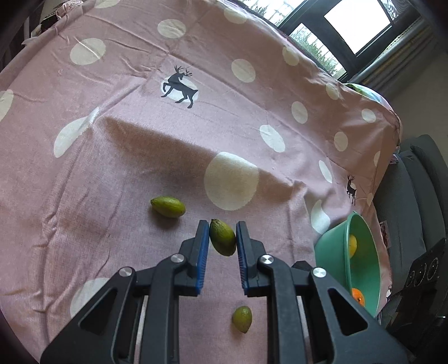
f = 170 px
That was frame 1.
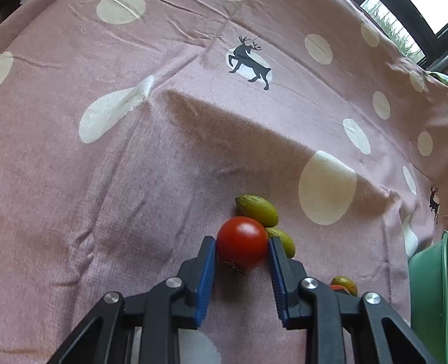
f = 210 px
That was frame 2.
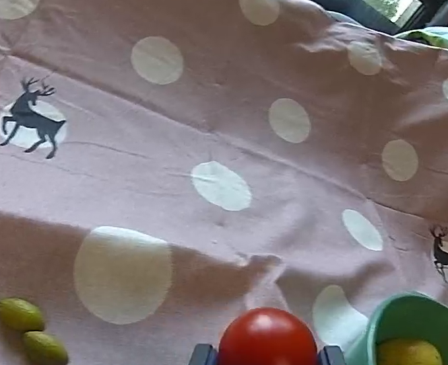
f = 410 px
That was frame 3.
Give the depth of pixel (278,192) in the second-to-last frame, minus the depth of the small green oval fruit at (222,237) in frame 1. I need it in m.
0.04 metres
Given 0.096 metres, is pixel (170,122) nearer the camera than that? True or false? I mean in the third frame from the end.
False
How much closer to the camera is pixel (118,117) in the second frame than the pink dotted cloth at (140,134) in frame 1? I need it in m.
0.04 metres
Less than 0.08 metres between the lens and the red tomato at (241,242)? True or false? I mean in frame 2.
False
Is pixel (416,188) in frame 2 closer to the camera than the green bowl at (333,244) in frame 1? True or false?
False
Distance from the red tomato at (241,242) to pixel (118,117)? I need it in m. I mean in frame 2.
0.10 metres
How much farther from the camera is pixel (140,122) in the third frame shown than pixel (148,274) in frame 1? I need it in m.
0.35 metres
